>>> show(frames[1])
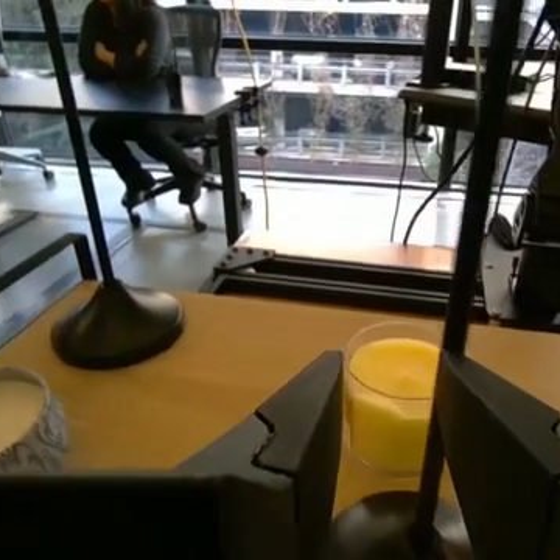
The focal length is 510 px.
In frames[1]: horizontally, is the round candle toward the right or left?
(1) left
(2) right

2

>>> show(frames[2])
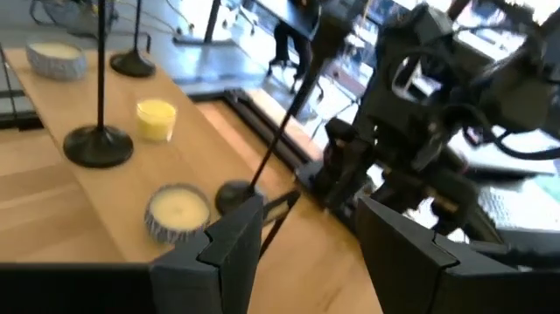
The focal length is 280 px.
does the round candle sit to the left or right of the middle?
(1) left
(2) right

1

